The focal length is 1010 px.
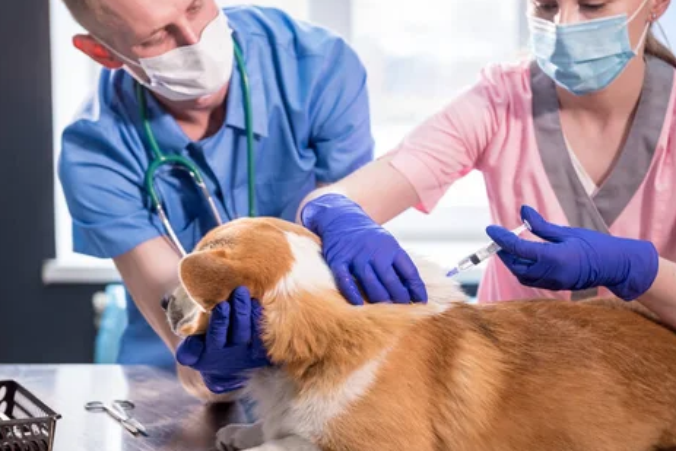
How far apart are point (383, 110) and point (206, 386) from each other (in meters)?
2.10

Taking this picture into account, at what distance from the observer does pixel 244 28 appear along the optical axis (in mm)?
2066

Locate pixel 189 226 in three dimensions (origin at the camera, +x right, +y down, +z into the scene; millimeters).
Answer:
(-295, 3, 2024)

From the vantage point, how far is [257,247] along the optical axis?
130 centimetres

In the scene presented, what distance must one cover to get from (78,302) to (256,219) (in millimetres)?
2327

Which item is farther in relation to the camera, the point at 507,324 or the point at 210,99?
the point at 210,99

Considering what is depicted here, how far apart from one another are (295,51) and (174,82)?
1.04ft

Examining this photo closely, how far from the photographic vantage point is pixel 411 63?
3.58 m

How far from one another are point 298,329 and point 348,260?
13 cm

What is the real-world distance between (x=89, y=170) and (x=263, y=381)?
740 mm

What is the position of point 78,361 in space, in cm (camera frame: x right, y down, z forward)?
(-91, 47, 359)

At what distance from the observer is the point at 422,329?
134cm

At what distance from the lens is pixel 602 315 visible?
1.46 meters

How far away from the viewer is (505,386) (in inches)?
52.5

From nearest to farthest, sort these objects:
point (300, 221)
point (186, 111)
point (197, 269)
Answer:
point (197, 269)
point (300, 221)
point (186, 111)

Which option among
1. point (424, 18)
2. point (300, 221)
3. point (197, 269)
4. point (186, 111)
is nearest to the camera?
point (197, 269)

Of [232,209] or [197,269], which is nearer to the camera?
[197,269]

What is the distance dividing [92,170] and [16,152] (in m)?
1.67

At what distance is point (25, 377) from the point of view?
1.94m

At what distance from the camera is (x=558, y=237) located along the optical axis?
143cm

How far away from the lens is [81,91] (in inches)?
140

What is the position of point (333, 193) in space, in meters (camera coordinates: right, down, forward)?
(-0.01, -0.05, 1.67)
